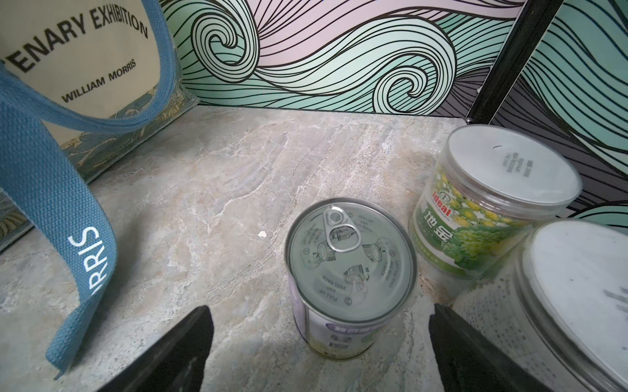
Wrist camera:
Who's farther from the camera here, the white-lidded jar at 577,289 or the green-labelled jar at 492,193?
green-labelled jar
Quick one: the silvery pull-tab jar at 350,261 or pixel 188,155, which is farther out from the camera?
pixel 188,155
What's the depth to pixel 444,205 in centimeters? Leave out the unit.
17.3
